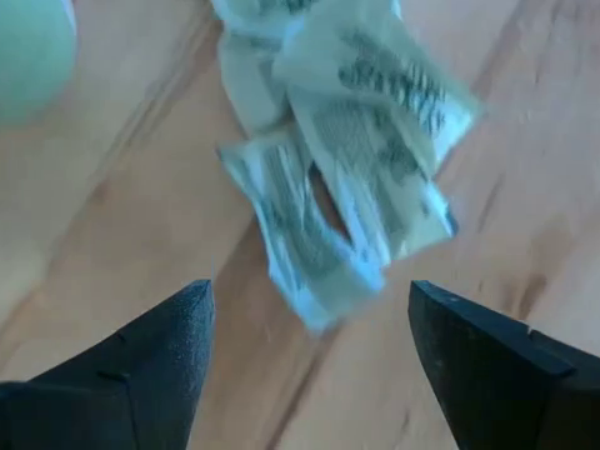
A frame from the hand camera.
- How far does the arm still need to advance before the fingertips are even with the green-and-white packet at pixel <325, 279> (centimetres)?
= 0.8
